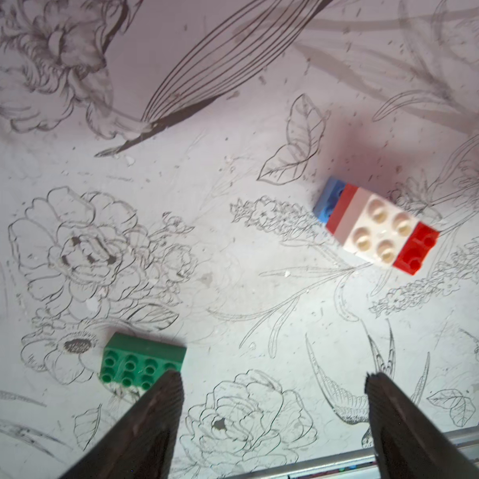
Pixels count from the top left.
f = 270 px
Input: quick check: the blue brick @ (333, 188) left or right of the tool tip
Tell me briefly.
Output: It's right for the blue brick @ (333, 188).
Input: How far away from the fingertips is the green brick @ (136, 360)? Tell me briefly.
Output: I estimate 18.1 cm.
